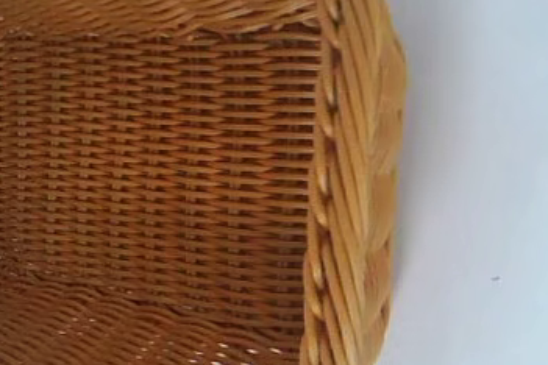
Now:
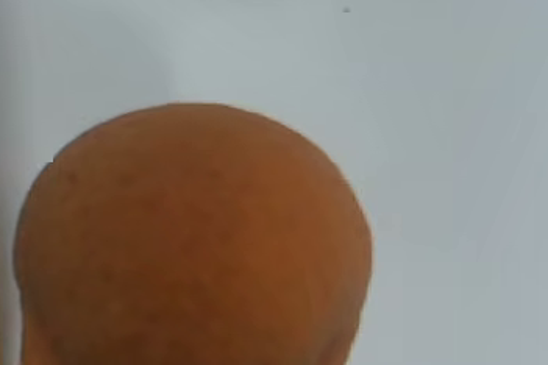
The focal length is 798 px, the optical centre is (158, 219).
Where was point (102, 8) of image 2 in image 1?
out of view
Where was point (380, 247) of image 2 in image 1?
out of view
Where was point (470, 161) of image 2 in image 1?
out of view
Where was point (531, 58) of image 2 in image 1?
out of view
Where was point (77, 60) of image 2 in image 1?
out of view
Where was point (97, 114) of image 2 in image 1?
out of view
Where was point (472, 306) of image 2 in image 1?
out of view
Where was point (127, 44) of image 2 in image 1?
out of view
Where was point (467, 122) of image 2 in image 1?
out of view
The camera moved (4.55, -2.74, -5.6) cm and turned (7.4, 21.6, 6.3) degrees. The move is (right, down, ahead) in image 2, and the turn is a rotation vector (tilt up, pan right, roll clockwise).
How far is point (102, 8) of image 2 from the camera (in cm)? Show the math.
In image 1: out of view, so can't triangulate
Depth by eye ≈ 34.4 cm
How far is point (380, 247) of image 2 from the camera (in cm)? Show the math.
In image 1: out of view, so can't triangulate
Depth by eye ≈ 31.2 cm
